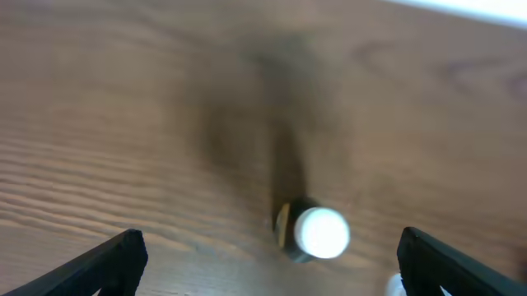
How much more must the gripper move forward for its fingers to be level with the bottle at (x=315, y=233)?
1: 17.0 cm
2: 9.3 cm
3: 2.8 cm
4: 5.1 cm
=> 4: 5.1 cm
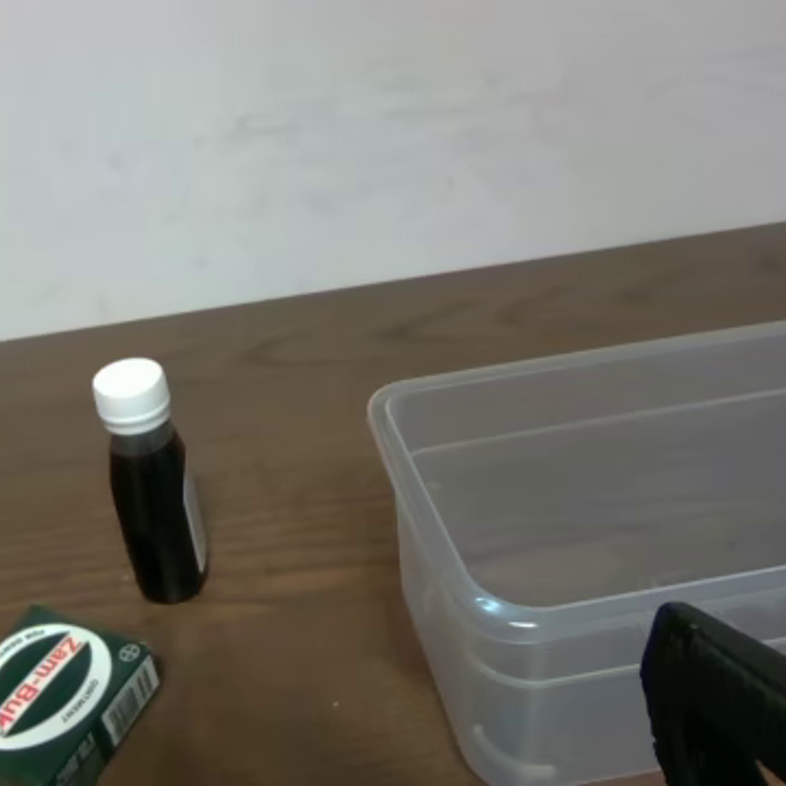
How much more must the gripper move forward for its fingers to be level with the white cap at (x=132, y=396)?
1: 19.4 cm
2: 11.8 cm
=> 1: 19.4 cm
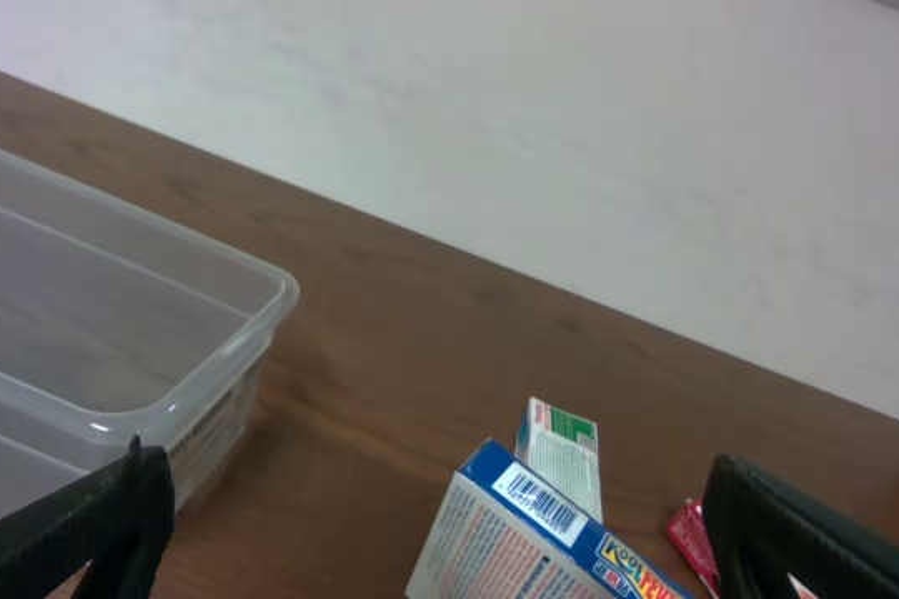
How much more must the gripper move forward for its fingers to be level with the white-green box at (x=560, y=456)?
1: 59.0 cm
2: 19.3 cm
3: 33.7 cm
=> 2: 19.3 cm
